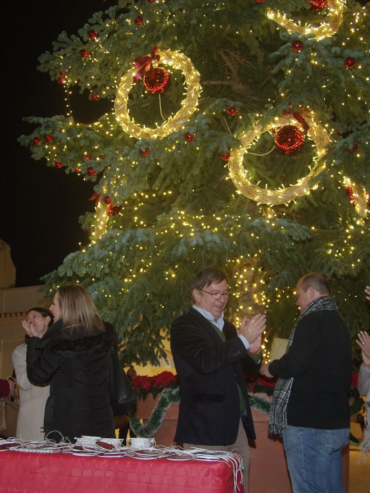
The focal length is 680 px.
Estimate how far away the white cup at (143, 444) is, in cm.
331.1
